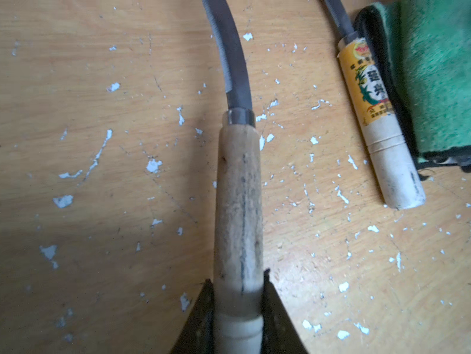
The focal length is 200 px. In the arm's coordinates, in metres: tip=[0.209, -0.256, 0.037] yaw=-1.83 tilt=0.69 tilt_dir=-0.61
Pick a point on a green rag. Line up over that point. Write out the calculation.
Green rag: pixel (440, 43)
Where the gripper would land: (234, 291)
Offset right in the image ≈ 0.147 m
Offset up in the image ≈ 0.147 m
Image right, in the arm's axes = (cos(yaw), sin(yaw)) = (cos(-1.83), sin(-1.83)) = (-0.256, -0.967)
Image up, in the arm's axes = (-sin(yaw), cos(yaw)) = (0.967, -0.256)
Move = offset right × image right + offset up × image up = 0.147 × (-0.256, -0.967) + 0.147 × (0.967, -0.256) = (0.105, -0.180) m
New position = tip + move = (0.209, -0.256) + (0.105, -0.180) = (0.314, -0.436) m
Length of the move = √(0.105² + (-0.180)²) = 0.208 m
Lined up before the move (within 0.02 m)? 0.208 ≥ 0.02, so no
